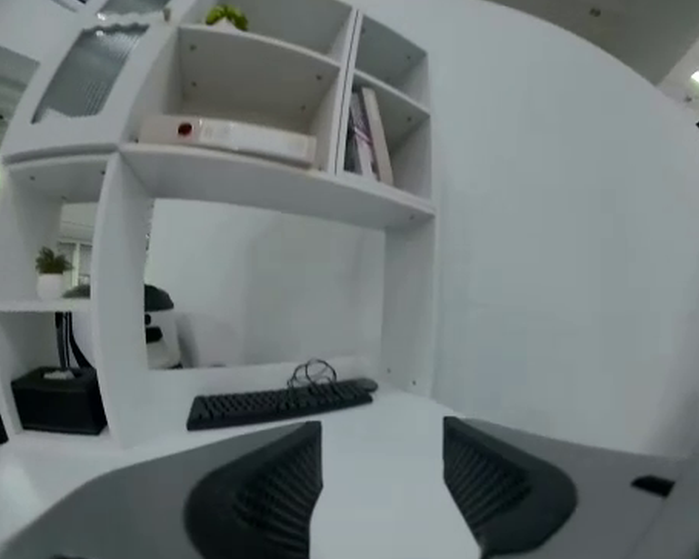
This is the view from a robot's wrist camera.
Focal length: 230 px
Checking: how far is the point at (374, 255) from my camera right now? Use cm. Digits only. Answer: 85.9
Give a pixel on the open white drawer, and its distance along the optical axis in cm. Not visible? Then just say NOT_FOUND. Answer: NOT_FOUND
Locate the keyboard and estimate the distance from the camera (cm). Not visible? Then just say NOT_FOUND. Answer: (278, 401), 47.8 cm
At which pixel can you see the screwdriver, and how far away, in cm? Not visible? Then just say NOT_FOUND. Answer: NOT_FOUND
